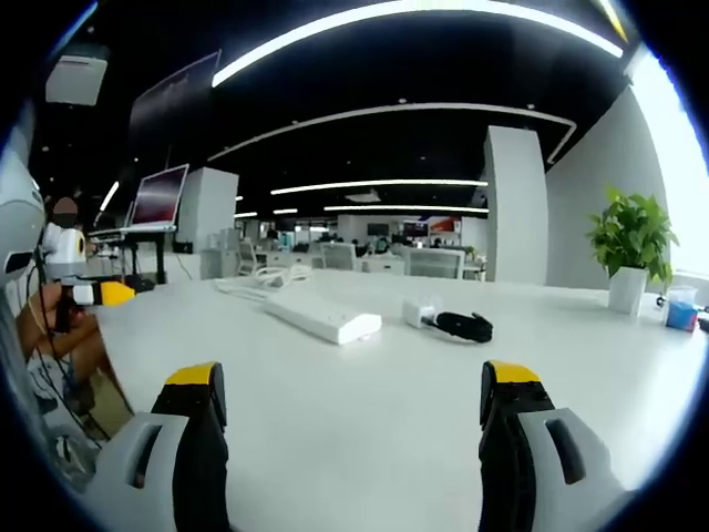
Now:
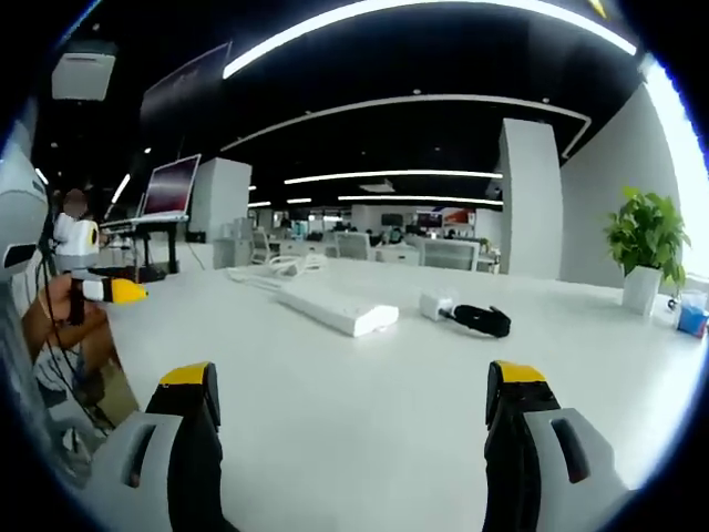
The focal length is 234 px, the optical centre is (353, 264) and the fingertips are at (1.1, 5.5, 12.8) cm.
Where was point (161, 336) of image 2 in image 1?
[152, 344]
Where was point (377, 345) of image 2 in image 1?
[362, 353]
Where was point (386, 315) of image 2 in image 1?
[368, 323]
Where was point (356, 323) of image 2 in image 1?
[340, 332]
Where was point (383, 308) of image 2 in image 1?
[366, 317]
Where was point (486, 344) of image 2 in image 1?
[469, 349]
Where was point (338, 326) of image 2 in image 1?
[322, 334]
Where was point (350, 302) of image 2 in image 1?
[336, 310]
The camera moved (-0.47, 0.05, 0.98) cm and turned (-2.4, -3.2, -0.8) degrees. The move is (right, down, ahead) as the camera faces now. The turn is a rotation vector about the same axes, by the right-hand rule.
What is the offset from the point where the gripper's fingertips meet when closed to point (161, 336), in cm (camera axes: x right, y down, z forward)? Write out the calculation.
In image 1: (152, 344)
Lens distortion: too large to triangulate
Estimated depth ≈ 20.0 cm
Right of the camera ≈ -23.0 cm
Down from the camera ≈ 8.6 cm
Offset = (right, down, depth) - fingertips = (-23.0, 8.6, 20.0) - (1.1, 5.5, 12.8) = (-24.1, 3.1, 7.2) cm
Would closing now pinch that exact spot? no
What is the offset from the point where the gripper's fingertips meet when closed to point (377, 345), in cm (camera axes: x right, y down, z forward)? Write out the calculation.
In image 1: (362, 353)
Lens distortion: small
Without the rotation = (362, 353) rotated by (2.4, 3.2, 0.8) degrees = (374, 342)
Parallax in x = 374 - 377 = -3 px, too small to triangulate
Estimated depth ≈ 27.3 cm
Right of the camera ≈ 3.0 cm
Down from the camera ≈ 9.8 cm
Offset = (right, down, depth) - fingertips = (3.0, 9.8, 27.3) - (1.1, 5.5, 12.8) = (1.9, 4.3, 14.5) cm
Would closing now pinch that exact spot? no
